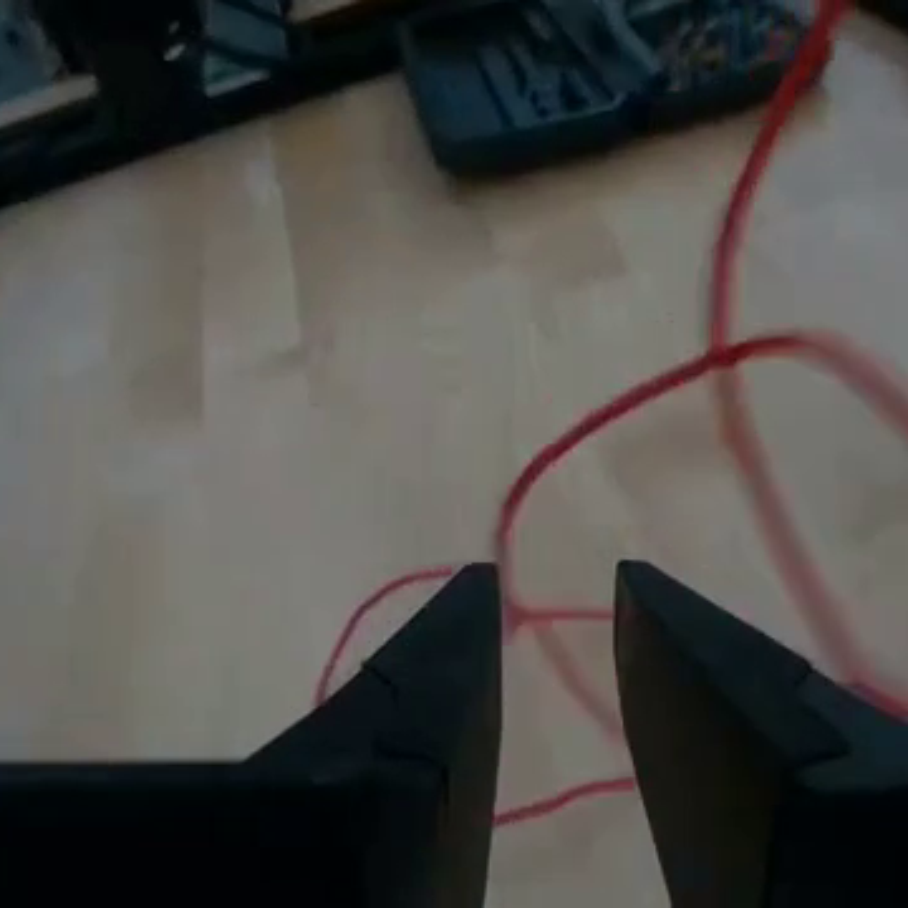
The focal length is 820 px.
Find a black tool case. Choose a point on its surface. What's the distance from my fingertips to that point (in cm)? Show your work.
Where the fingertips would meet: pixel (556, 597), depth ≈ 10.9 cm
Black tool case: pixel (541, 76), depth ≈ 40.4 cm
Ahead = object depth - fingertip depth = 40.4 - 10.9 = 29.5 cm
Right of the fingertips ≈ 2.1 cm
Down from the fingertips ≈ -20.7 cm
Distance = √(ahead² + right² + down²) = √(29.5² + 2.1² + (-20.7)²) = 36.1 cm
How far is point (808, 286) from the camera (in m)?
0.282
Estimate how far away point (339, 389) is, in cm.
30.1
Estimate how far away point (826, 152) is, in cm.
33.1
